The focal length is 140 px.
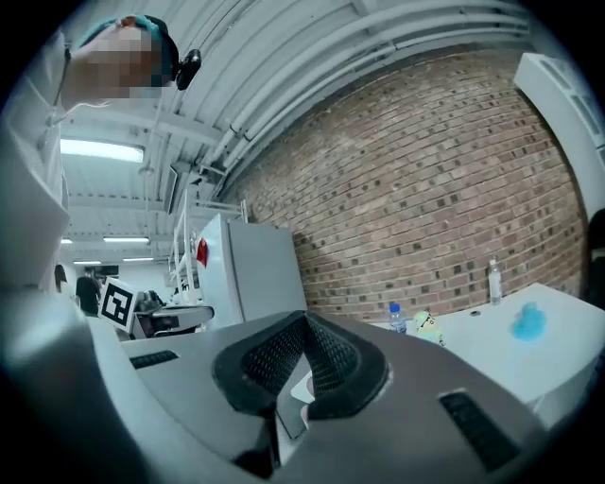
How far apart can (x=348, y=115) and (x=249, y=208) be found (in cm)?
129.1

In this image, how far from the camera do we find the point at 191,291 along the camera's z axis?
2.800ft

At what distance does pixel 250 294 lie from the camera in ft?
2.146

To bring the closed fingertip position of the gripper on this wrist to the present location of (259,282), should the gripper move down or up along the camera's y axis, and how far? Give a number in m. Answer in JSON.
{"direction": "down", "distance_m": 0.152}

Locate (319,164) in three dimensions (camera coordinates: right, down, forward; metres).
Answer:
(0.114, -0.579, 0.982)

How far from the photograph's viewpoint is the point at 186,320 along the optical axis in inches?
6.84

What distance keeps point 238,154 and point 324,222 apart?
1.209 metres

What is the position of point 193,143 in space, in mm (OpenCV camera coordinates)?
(-1372, -1243, 1305)

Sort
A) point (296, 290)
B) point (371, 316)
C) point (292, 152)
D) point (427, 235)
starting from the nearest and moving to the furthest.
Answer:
point (427, 235), point (371, 316), point (296, 290), point (292, 152)

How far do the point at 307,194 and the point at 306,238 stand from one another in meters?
0.336

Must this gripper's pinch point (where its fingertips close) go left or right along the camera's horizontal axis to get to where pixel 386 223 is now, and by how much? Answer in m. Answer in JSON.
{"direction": "right", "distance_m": 0.467}

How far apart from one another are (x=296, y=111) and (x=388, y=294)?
167.4cm

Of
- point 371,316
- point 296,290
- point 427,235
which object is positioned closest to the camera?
point 427,235

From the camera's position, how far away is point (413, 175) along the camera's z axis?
0.626 metres

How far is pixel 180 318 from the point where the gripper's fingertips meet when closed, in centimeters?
20.6

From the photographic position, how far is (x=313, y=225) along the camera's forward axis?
1017 mm

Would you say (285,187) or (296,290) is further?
(285,187)

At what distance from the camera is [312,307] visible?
102.3cm

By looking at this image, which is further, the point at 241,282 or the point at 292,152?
the point at 292,152

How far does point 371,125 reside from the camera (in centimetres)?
73.2

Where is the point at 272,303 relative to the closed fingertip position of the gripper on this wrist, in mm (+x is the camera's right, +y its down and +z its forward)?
(-163, 283, 640)

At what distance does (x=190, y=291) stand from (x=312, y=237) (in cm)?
97.9

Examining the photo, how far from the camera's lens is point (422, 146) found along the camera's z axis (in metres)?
0.576

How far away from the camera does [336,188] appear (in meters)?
0.909

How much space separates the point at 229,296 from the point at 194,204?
982 millimetres

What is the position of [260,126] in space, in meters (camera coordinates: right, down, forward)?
(-0.393, -1.065, 1.065)

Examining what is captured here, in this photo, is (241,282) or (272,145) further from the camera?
(272,145)
